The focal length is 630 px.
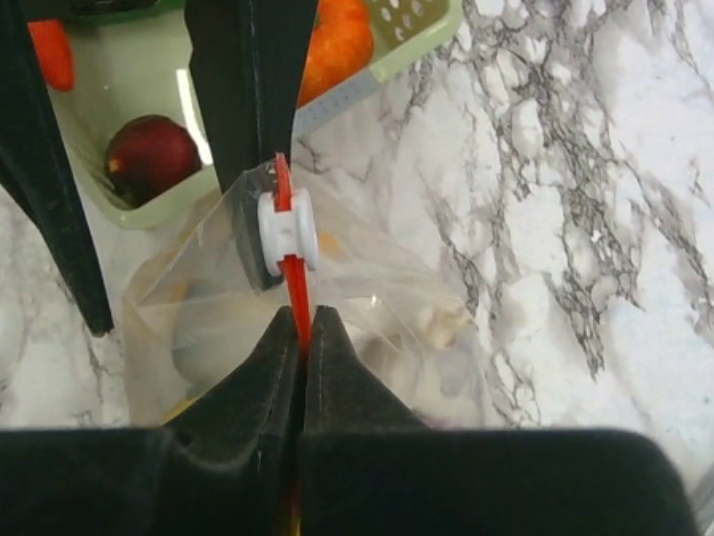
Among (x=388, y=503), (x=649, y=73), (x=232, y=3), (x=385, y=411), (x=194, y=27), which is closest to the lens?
(x=388, y=503)

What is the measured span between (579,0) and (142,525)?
471 mm

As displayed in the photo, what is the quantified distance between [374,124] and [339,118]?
2.2 cm

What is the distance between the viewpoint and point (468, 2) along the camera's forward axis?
0.41m

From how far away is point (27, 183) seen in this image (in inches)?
4.26

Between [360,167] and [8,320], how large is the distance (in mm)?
219

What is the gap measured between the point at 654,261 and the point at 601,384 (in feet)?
0.29

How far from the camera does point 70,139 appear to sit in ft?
0.98

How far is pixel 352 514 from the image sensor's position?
32 millimetres

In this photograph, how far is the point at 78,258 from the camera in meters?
0.12

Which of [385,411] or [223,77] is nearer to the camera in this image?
[385,411]

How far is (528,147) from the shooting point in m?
0.41

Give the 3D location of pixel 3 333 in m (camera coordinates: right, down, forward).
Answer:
(-0.194, 0.036, 0.336)

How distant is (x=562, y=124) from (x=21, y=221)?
340 millimetres

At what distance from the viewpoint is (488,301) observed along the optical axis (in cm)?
39.4

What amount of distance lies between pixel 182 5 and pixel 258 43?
27.9cm

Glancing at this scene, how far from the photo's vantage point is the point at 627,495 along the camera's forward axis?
0.03 m

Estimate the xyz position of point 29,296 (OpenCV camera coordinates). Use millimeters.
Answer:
(-182, 16, 341)

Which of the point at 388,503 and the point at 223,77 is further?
the point at 223,77

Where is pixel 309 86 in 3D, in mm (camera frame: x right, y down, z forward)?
(-26, -97, 328)

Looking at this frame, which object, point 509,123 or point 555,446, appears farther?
point 509,123

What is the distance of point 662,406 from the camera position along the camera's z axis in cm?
41.1

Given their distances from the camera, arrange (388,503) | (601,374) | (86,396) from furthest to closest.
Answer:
(601,374), (86,396), (388,503)
